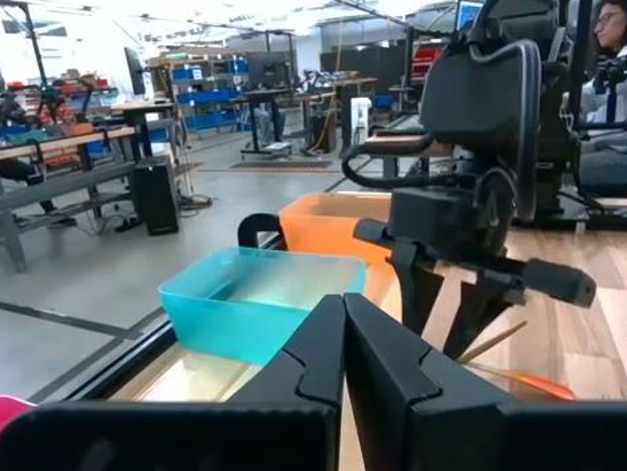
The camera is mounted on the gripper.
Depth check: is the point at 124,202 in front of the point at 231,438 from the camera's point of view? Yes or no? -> no
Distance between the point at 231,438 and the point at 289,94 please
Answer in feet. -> ~19 ft
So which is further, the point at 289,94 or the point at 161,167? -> the point at 289,94
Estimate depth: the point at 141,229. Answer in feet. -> ~12 ft
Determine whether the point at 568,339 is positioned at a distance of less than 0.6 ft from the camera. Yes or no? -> no
